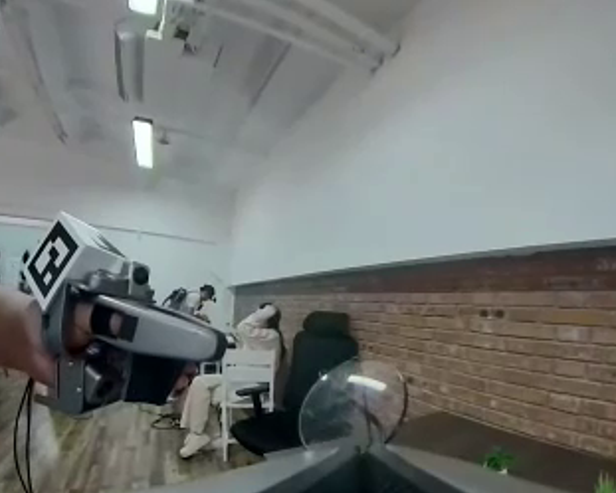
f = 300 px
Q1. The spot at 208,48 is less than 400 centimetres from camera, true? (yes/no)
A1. Yes.

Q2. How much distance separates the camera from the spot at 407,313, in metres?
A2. 1.411 metres.

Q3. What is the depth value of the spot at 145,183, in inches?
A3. 187.3 inches.

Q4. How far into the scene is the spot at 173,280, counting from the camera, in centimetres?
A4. 472.5 centimetres.

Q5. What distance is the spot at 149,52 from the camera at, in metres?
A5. 1.966 metres.

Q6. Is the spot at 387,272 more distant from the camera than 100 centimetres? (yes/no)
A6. Yes.

